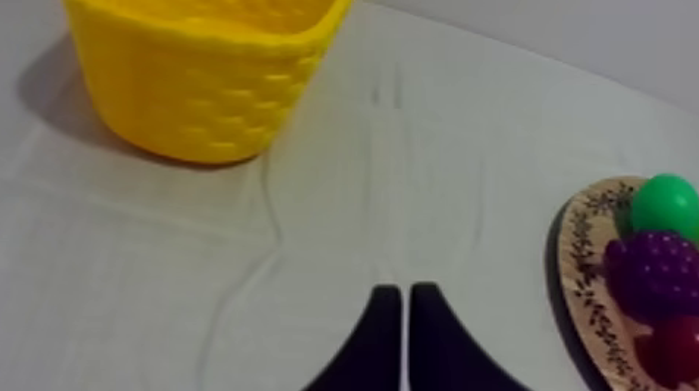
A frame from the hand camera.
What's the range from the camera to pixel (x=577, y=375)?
Its depth is about 34.3 centimeters.
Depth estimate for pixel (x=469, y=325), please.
Estimated at 35.5 centimeters.
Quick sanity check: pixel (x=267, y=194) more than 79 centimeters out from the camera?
no
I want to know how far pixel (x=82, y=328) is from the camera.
About 28.1 centimeters from the camera.
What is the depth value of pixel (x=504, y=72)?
The camera is 60.9 centimeters from pixel (x=504, y=72).
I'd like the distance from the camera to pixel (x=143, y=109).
Maybe 34.8 centimeters.
